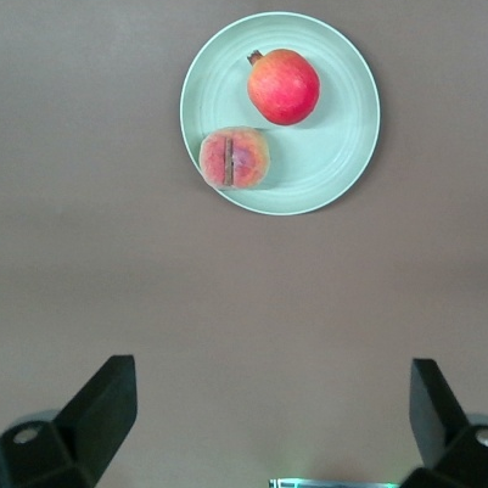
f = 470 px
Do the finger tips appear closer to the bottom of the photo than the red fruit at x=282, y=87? Yes.
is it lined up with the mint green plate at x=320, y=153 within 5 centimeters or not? No.
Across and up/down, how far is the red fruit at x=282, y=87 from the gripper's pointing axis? Left: 1.2 centimeters, up: 13.5 centimeters.
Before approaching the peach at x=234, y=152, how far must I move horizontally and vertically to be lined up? Left: 6.5 centimeters, up: 6.8 centimeters.
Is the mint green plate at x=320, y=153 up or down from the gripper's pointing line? Up.
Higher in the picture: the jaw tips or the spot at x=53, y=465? The jaw tips.
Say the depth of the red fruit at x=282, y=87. Approximately 48.1 centimeters.
